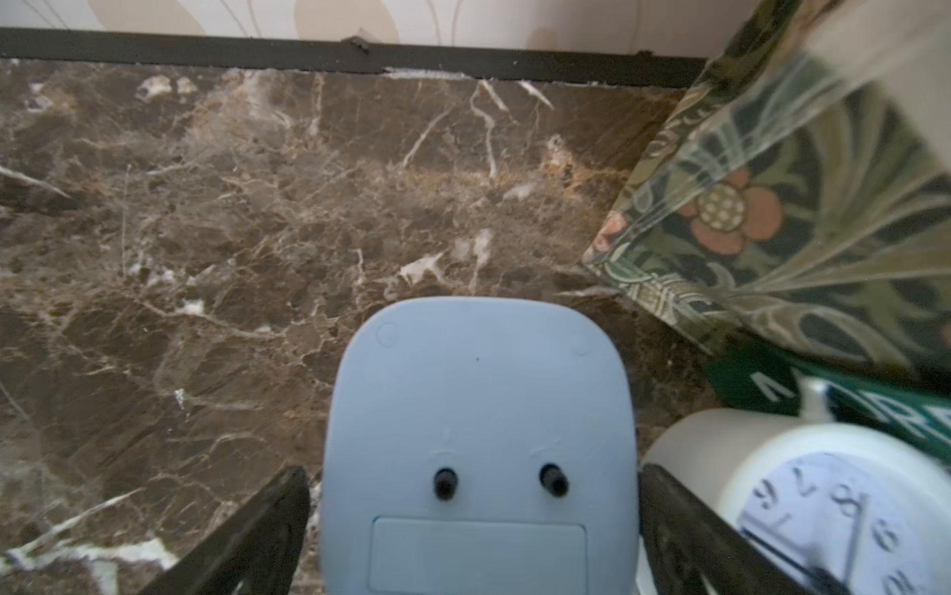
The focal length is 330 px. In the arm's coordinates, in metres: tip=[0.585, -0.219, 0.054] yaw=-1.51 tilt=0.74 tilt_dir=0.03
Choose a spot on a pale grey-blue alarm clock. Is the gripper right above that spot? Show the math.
Pale grey-blue alarm clock: pixel (478, 390)
Going straight down, the gripper lands at: (471, 485)
Gap right in the picture ≈ 0.002 m
Gap up in the picture ≈ 0.025 m
Picture right, in the arm's axes = (cos(yaw), sin(yaw)) = (cos(-1.51), sin(-1.51)) = (0.061, -0.998)
Picture up, in the arm's axes = (-sin(yaw), cos(yaw)) = (0.998, 0.061)
Move = gap right × picture right + gap up × picture up = 0.002 × (0.061, -0.998) + 0.025 × (0.998, 0.061) = (0.025, 0.000) m
Target = tip + move = (0.585, -0.219) + (0.025, 0.000) = (0.610, -0.219) m
Length of the move = √(0.025² + 0.000²) = 0.025 m
Lined up (within 0.02 m)? 0.025 ≥ 0.02, so no
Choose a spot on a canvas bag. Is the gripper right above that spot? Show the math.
Canvas bag: pixel (772, 206)
Going straight down, the gripper lands at: (471, 485)
Gap right in the picture ≈ 0.070 m
Gap up in the picture ≈ 0.063 m
Picture right, in the arm's axes = (cos(yaw), sin(yaw)) = (cos(-1.51), sin(-1.51)) = (0.061, -0.998)
Picture up, in the arm's axes = (-sin(yaw), cos(yaw)) = (0.998, 0.061)
Move = gap right × picture right + gap up × picture up = 0.070 × (0.061, -0.998) + 0.063 × (0.998, 0.061) = (0.067, -0.066) m
Target = tip + move = (0.585, -0.219) + (0.067, -0.066) = (0.652, -0.285) m
Length of the move = √(0.067² + (-0.066)²) = 0.094 m
Lined up (within 0.02 m)? 0.094 ≥ 0.02, so no
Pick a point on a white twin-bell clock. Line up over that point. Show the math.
White twin-bell clock: pixel (824, 504)
Going straight down, the gripper lands at: (471, 485)
Gap right in the picture ≈ 0.100 m
Gap up in the picture ≈ -0.005 m
Picture right, in the arm's axes = (cos(yaw), sin(yaw)) = (cos(-1.51), sin(-1.51)) = (0.061, -0.998)
Picture up, in the arm's axes = (-sin(yaw), cos(yaw)) = (0.998, 0.061)
Move = gap right × picture right + gap up × picture up = 0.100 × (0.061, -0.998) + (-0.005) × (0.998, 0.061) = (0.001, -0.100) m
Target = tip + move = (0.585, -0.219) + (0.001, -0.100) = (0.586, -0.319) m
Length of the move = √(0.001² + (-0.100)²) = 0.100 m
Lined up to begin with (within 0.02 m)? 0.100 ≥ 0.02, so no
